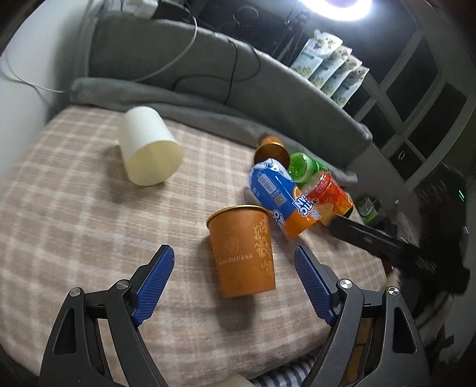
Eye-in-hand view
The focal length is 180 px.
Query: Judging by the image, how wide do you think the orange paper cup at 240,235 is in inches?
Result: 2.2 inches.
